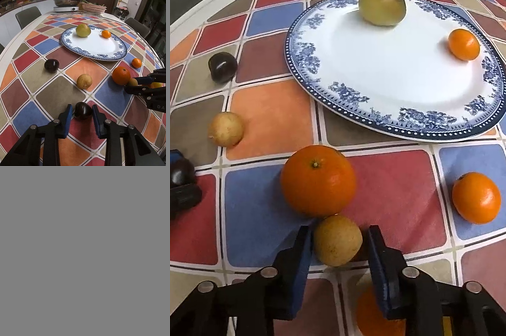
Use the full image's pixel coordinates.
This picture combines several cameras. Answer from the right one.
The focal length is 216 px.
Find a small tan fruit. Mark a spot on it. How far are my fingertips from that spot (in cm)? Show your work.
Where the fingertips would meet: at (340, 233), depth ≈ 12.9 cm
Small tan fruit: at (337, 240), depth ≈ 10.2 cm
Forward = object depth − fingertip depth = 10.2 − 12.9 = -2.7 cm
Right of the fingertips ≈ -0.2 cm
Down from the fingertips ≈ -0.4 cm
Distance = √(forward² + right² + down²) = √((-2.7)² + (-0.2)² + (-0.4)²) = 2.7 cm
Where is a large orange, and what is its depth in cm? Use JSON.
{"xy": [318, 179], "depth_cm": 10.5}
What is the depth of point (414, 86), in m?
0.156
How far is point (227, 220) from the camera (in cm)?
13.1
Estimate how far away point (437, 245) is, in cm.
12.3
